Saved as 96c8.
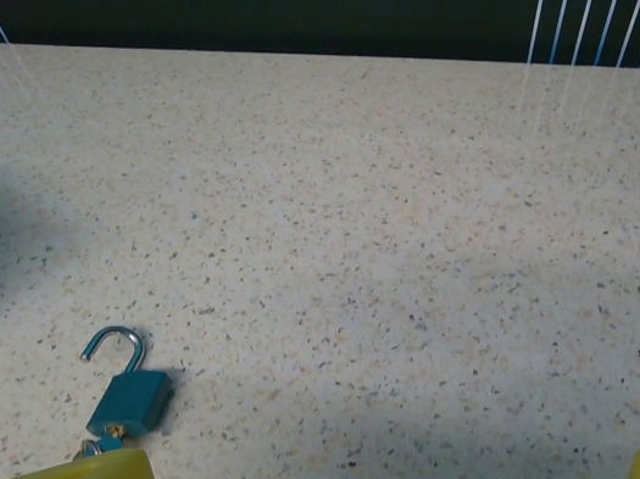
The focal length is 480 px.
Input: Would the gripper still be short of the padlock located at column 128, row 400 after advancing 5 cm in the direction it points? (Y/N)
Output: Y
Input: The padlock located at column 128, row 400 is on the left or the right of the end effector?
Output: left
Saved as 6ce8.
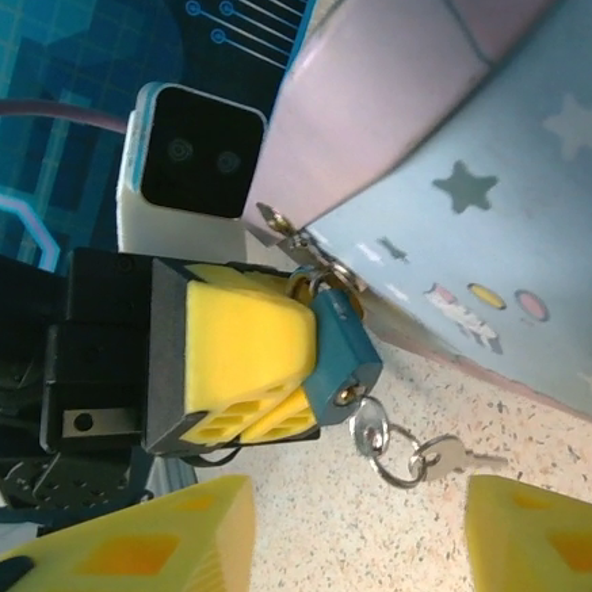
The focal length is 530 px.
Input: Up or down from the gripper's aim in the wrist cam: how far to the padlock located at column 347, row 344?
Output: 0.9 cm up
